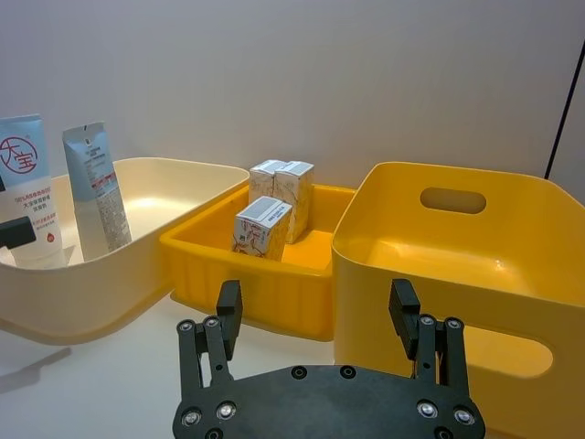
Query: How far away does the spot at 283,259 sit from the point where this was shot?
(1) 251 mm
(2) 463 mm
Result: (2) 463 mm
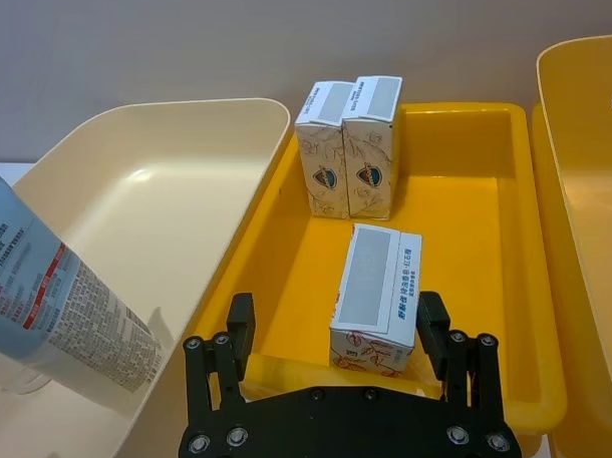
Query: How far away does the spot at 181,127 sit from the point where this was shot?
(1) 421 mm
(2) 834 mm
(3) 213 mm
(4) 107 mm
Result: (1) 421 mm
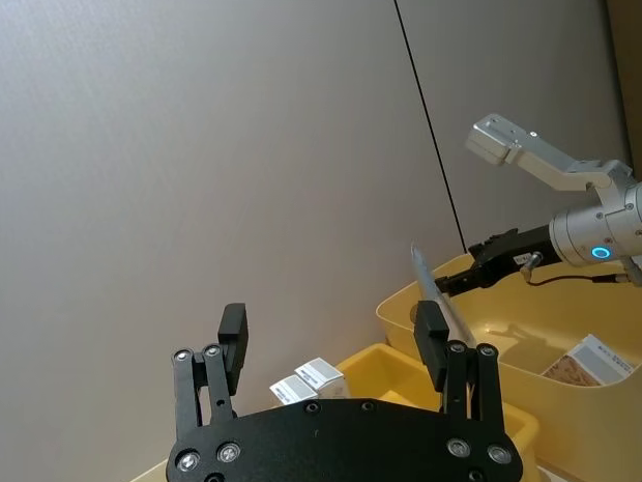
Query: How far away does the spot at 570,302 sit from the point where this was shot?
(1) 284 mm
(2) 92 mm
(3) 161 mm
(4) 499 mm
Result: (4) 499 mm
